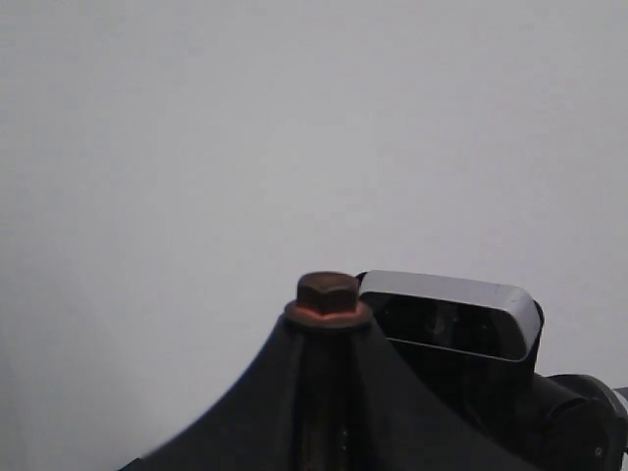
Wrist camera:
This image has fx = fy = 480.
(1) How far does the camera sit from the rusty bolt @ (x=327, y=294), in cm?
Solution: 10.6
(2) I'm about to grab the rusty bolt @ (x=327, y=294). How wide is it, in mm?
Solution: 14
